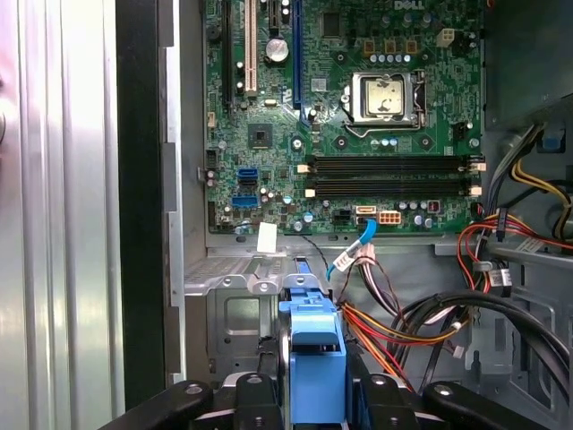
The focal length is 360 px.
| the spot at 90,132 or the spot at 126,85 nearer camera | the spot at 126,85 |
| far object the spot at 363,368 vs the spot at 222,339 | the spot at 222,339 |
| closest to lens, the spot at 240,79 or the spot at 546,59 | the spot at 546,59 |
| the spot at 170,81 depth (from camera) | 163mm |
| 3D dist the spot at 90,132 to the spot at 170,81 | 214mm |
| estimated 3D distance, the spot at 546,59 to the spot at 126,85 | 275mm |
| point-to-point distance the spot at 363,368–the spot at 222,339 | 236mm |
